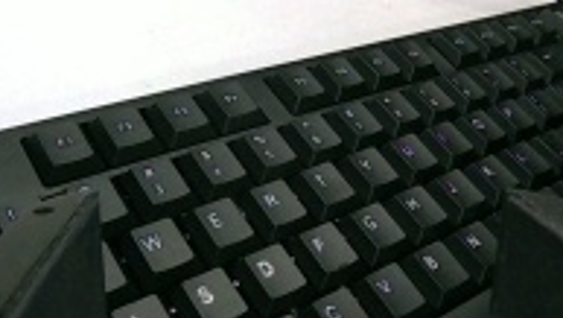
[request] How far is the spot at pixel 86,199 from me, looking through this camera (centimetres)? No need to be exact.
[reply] 10 cm
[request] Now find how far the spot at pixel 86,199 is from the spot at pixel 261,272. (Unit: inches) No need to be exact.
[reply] 3 in
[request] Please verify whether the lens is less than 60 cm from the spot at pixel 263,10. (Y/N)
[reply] Y
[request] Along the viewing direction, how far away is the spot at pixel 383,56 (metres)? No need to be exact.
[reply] 0.25 m
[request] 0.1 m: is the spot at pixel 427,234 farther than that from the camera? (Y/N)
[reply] Y
